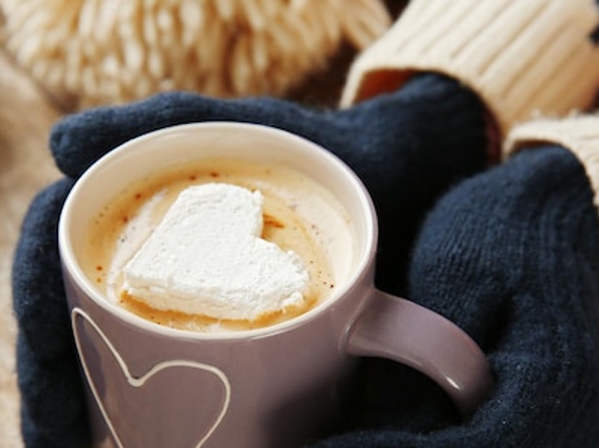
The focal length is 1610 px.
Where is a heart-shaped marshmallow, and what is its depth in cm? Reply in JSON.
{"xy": [215, 259], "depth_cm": 42.9}
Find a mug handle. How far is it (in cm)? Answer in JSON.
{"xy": [421, 345], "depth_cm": 42.8}
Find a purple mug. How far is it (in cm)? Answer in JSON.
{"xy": [233, 383], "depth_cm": 41.8}
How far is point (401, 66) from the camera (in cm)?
54.8
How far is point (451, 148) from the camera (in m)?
0.538
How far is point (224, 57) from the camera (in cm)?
58.6
